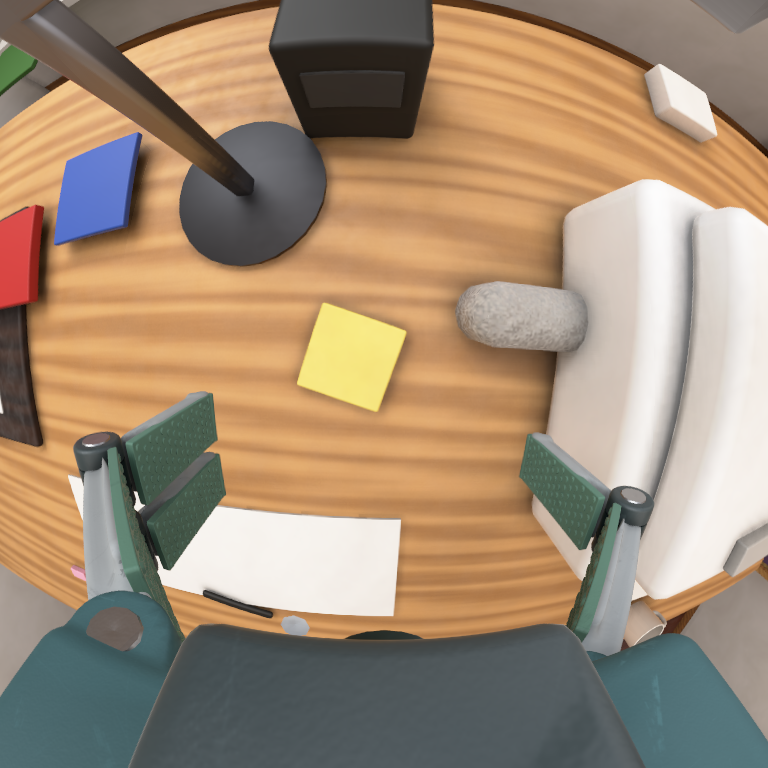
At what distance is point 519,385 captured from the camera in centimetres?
41.0

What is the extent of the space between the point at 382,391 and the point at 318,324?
10.4 cm

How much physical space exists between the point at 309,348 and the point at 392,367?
96 mm

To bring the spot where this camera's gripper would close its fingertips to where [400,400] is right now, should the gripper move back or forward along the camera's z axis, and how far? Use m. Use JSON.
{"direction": "forward", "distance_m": 0.238}

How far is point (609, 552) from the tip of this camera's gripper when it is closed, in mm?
120

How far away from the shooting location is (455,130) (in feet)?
1.110

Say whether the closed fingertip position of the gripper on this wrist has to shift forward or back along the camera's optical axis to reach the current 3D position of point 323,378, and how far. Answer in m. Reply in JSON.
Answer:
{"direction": "forward", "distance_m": 0.215}

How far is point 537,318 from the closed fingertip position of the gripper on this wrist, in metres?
0.234

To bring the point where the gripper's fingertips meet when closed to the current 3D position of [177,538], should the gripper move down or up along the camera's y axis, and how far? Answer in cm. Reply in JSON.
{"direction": "down", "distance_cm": 3.0}

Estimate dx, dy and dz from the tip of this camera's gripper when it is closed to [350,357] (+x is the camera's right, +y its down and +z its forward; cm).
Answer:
(-3.1, -6.6, 21.1)

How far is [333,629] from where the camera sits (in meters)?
0.500

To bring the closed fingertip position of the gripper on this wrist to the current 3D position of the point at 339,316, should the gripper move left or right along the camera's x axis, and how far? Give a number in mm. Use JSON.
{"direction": "left", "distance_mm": 43}

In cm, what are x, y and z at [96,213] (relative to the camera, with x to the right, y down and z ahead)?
(-38.9, -23.0, 31.0)

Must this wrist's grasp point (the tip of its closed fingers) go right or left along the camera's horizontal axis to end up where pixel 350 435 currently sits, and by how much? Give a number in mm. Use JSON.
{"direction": "left", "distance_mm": 35}

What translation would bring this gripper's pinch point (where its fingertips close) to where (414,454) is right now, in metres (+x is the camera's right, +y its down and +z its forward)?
(0.045, 0.052, 0.254)

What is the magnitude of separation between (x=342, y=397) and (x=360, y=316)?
0.094 metres

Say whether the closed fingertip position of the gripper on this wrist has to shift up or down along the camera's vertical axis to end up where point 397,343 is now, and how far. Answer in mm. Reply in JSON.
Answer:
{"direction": "up", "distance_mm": 81}

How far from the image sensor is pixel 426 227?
36.7 cm

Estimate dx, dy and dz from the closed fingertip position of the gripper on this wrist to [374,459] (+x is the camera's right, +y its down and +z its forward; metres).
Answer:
(-0.006, 0.059, 0.254)

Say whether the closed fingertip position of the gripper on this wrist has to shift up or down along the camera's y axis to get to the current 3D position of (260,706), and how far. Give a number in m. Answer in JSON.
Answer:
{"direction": "up", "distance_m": 0.017}
